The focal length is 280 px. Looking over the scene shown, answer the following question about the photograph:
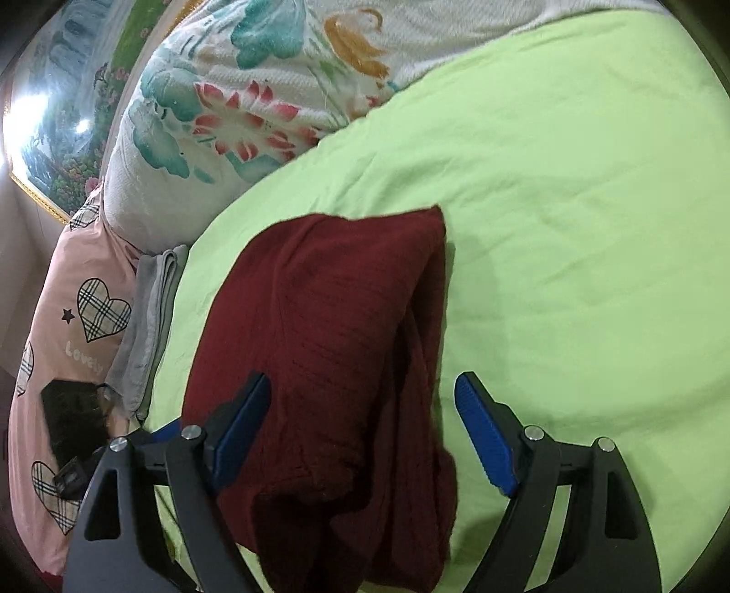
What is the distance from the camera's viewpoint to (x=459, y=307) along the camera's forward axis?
0.153 meters

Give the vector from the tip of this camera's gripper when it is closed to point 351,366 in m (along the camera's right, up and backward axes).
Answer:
(-0.006, 0.007, 0.008)

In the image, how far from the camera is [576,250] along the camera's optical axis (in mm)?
114

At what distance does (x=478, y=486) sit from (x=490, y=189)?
175 mm

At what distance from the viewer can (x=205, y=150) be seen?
40.4 cm

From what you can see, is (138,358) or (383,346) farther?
(138,358)

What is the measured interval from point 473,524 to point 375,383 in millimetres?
83

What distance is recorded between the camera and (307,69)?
29.6cm

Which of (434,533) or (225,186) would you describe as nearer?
(434,533)

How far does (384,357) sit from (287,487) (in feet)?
0.256

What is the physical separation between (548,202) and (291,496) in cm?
21.0

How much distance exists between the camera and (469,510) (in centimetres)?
9.0

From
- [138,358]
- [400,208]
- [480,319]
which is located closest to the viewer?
[480,319]

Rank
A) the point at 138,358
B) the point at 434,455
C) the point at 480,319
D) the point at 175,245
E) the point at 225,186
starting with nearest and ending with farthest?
1. the point at 434,455
2. the point at 480,319
3. the point at 225,186
4. the point at 138,358
5. the point at 175,245

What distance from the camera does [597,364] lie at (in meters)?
0.086

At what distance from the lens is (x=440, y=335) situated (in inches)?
6.05

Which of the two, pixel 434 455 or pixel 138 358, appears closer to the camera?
pixel 434 455

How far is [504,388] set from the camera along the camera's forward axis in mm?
113

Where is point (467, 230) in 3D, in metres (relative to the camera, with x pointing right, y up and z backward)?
(0.069, 0.046, -0.169)

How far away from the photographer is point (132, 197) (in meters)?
0.488

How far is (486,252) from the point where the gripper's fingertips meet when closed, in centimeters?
10.1

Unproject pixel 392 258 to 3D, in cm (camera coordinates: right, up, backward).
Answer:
(1.6, 2.2, -14.3)

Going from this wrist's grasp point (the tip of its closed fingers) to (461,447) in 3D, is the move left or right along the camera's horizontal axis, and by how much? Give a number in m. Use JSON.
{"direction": "right", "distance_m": 0.045}

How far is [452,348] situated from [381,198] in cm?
16.0

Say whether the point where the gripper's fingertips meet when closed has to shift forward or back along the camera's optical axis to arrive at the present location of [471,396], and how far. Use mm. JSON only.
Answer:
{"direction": "back", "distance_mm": 35}

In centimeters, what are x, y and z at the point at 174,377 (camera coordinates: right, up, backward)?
(-36.0, -14.7, -43.9)

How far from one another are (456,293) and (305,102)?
371 mm
